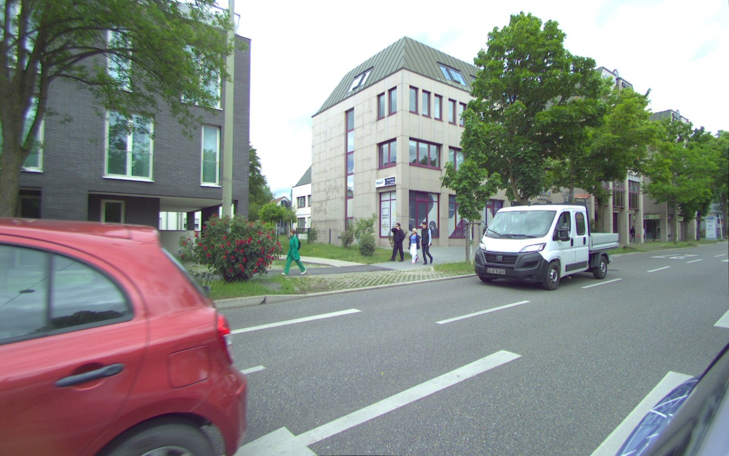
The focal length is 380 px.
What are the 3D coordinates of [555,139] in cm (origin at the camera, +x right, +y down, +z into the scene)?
(952, -392, 1830)

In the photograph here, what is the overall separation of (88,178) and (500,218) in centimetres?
1490

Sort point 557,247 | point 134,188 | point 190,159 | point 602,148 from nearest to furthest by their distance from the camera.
point 557,247
point 134,188
point 190,159
point 602,148

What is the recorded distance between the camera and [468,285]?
9.71 meters

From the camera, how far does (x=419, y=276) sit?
1106cm

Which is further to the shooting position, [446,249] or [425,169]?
[425,169]

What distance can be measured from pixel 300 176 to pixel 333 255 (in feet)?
144

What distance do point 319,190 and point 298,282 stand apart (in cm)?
2308

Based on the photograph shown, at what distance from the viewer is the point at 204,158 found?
17114 millimetres

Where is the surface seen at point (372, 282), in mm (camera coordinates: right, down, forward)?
(351, 1510, 10124)

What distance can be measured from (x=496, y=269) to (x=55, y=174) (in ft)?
50.7

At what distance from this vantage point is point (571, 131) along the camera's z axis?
16805 millimetres

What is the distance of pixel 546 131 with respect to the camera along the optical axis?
18208mm

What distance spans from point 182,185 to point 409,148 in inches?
538

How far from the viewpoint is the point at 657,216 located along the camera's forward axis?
4364 cm

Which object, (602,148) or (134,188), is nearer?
(134,188)

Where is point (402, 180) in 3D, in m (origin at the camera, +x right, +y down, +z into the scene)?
(2.70, -2.60, 23.65)

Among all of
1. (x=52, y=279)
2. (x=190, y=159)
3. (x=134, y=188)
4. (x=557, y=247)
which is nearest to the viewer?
(x=52, y=279)

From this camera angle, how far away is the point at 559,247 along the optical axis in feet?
31.4

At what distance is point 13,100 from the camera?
6.36m

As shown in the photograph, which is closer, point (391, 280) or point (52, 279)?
point (52, 279)

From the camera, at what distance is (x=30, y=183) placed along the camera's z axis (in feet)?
43.8

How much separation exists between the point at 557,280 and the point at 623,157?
67.5ft
